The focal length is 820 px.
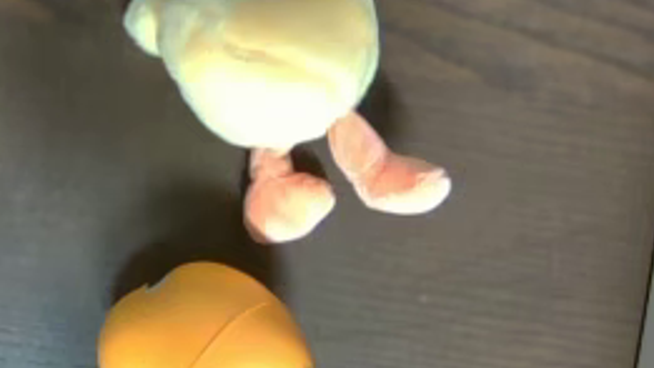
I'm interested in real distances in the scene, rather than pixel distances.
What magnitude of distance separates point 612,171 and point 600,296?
4.9 cm

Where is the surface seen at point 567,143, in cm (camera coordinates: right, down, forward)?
(9.0, -1.5, 33.2)

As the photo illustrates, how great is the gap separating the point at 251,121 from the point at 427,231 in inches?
3.77

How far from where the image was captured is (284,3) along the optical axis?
24.1cm

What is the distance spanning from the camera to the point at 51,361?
27.2 centimetres

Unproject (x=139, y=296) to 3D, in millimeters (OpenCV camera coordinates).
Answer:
(-58, 35, 246)

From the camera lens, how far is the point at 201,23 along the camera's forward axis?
233mm

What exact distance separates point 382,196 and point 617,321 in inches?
5.05

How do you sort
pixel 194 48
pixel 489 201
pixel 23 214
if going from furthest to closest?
1. pixel 489 201
2. pixel 23 214
3. pixel 194 48

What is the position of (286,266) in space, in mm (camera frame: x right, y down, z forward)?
(-15, 30, 297)

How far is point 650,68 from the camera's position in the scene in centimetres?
34.4

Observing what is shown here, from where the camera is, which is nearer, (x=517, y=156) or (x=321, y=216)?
(x=321, y=216)

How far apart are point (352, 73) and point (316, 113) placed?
0.016m

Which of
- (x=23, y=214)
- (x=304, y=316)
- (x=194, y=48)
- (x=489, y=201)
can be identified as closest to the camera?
(x=194, y=48)

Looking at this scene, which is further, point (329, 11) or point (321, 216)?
point (321, 216)

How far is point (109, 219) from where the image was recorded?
28.1 cm

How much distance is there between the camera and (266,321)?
237mm

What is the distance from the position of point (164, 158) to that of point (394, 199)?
0.277 feet

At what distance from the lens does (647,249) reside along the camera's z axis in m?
0.338

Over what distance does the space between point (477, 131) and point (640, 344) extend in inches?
4.12

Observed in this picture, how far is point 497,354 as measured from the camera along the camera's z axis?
12.53 inches

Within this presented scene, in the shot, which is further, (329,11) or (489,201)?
(489,201)

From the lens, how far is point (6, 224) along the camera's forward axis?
270 millimetres
